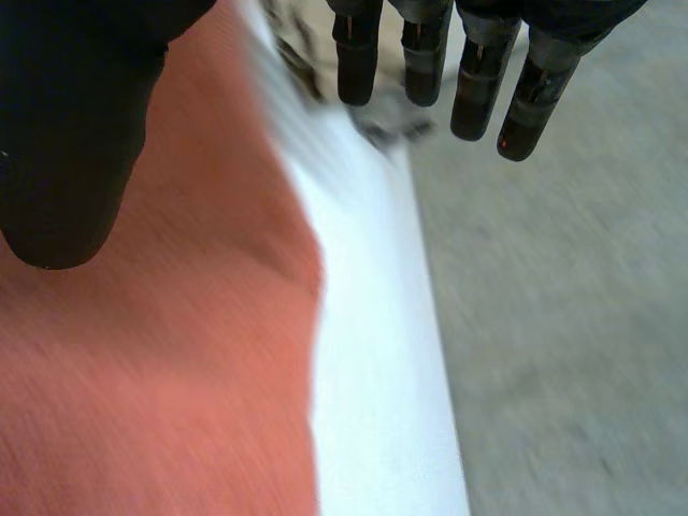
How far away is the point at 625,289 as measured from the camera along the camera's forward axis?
0.554 metres

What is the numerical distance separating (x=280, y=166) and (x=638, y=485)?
523 millimetres

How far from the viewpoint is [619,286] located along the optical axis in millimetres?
558

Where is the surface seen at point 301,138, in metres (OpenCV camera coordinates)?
(-0.033, -0.100, 0.364)

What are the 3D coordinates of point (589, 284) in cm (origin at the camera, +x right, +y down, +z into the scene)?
(34.2, 4.1, 57.7)

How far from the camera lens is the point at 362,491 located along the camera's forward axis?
28.9 cm

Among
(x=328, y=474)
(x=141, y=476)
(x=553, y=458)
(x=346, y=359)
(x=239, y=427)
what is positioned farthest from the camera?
(x=553, y=458)

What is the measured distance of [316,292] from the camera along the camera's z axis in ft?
1.008

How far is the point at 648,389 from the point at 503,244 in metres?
0.263

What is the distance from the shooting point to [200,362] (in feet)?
0.629

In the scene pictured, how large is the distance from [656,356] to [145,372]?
0.580 meters

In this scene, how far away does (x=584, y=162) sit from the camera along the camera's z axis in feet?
2.126

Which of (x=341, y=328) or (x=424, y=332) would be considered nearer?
(x=341, y=328)

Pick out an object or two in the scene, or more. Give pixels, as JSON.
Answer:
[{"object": "orange cloth", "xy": [162, 356]}]

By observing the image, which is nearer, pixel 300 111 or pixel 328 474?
pixel 328 474

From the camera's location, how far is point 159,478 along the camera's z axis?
0.157m

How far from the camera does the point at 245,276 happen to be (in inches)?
9.37
